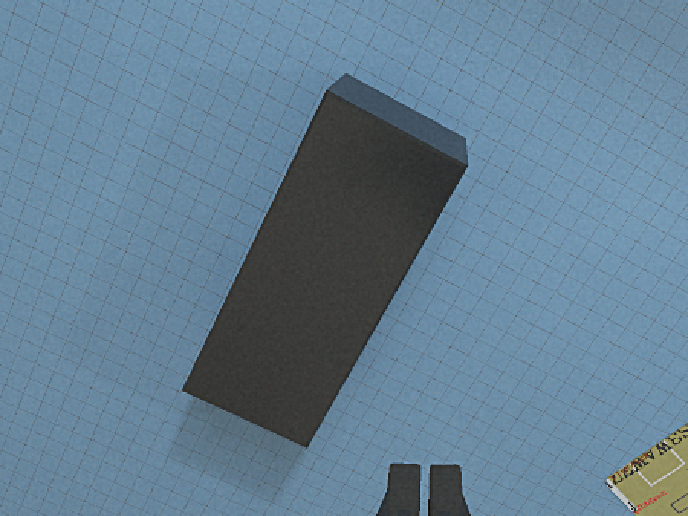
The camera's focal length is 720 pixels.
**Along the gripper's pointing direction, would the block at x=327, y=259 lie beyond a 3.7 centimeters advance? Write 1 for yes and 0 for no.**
1

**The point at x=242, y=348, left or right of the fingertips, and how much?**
left by 2.6 inches

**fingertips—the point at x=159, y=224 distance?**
6.9 inches

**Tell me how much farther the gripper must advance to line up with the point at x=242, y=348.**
3.7 inches

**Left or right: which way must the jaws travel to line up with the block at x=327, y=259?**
left

